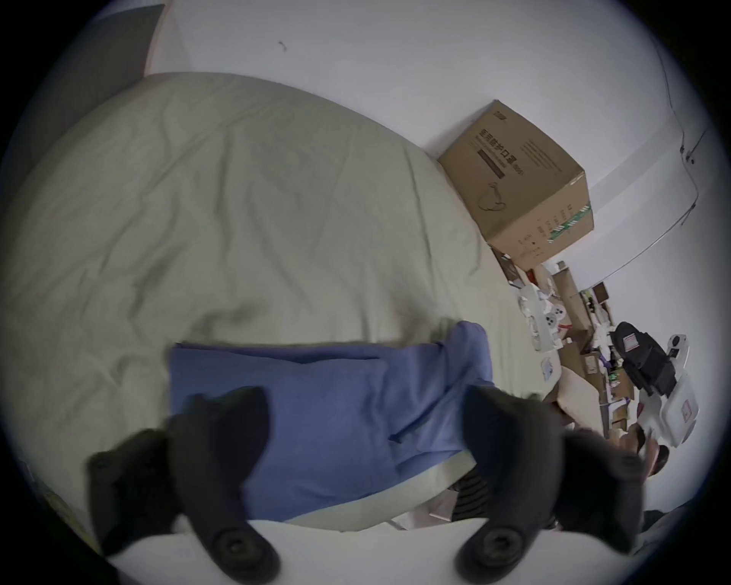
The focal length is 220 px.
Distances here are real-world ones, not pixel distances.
- Tell me the distance between the spot at pixel x=339, y=193 and the spot at pixel x=461, y=300.
- around 31.1 cm
- The spot at pixel x=320, y=358 is how far from the camera?
- around 20.7 cm
- Say the depth of the spot at pixel x=423, y=442.
- around 20.5 cm
